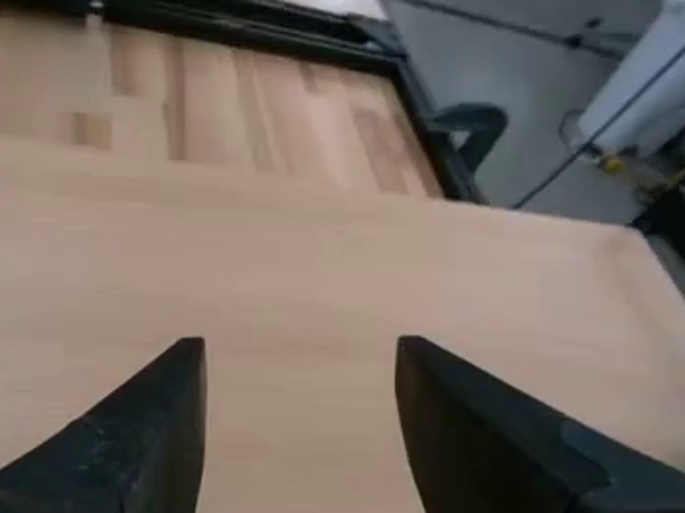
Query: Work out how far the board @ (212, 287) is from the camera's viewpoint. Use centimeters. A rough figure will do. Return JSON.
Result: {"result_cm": 24}
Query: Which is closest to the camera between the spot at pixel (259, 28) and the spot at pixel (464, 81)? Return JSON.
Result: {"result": "spot at pixel (259, 28)"}
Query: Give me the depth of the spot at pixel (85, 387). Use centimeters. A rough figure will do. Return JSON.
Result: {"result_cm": 19}
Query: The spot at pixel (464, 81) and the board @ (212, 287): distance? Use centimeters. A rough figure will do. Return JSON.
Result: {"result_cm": 270}
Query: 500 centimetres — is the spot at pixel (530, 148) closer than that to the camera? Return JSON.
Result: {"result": true}
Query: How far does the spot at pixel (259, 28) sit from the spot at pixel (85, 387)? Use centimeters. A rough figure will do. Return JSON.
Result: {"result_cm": 52}
